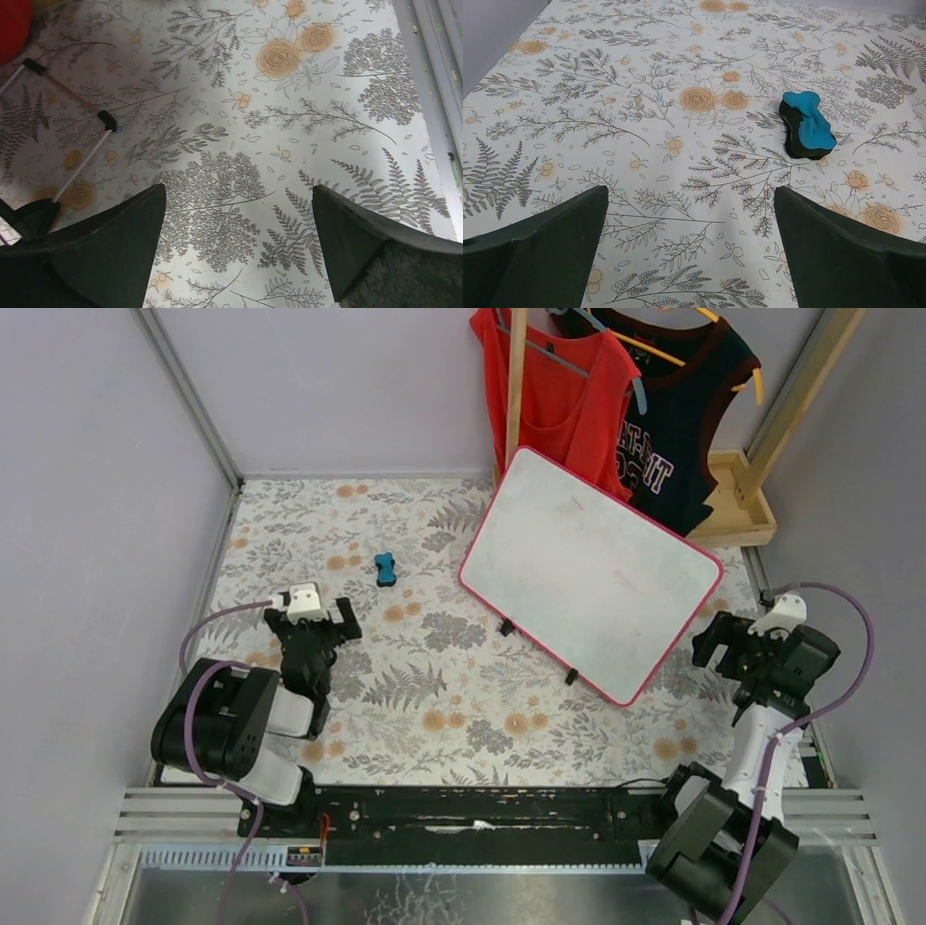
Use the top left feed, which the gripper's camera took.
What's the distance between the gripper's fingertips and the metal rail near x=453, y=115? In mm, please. 222
